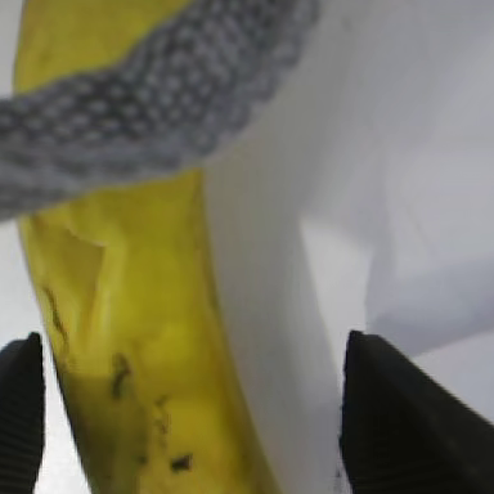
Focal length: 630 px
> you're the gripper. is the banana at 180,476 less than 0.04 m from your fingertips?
Yes
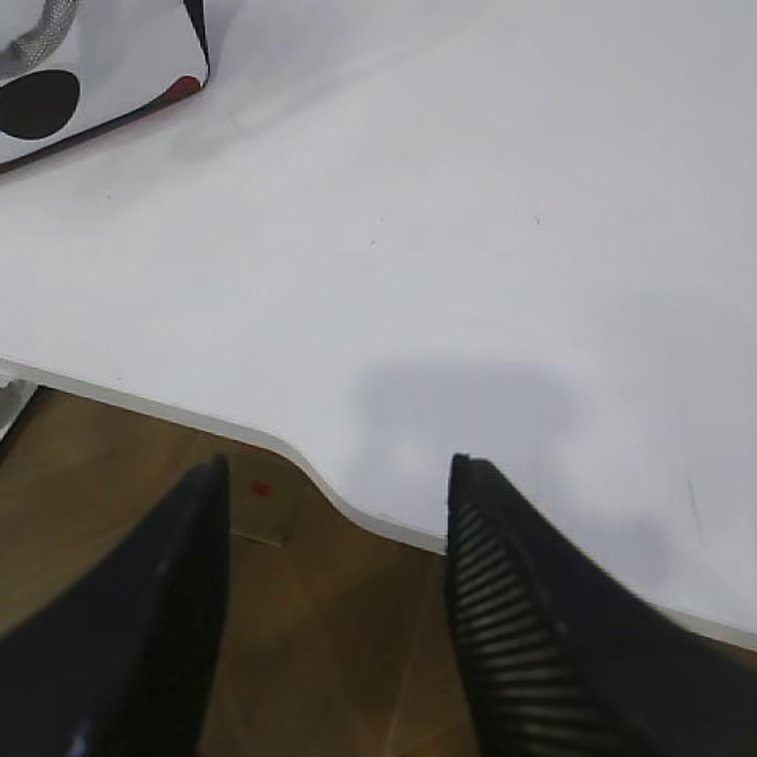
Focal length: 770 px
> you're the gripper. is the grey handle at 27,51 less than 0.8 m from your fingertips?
Yes
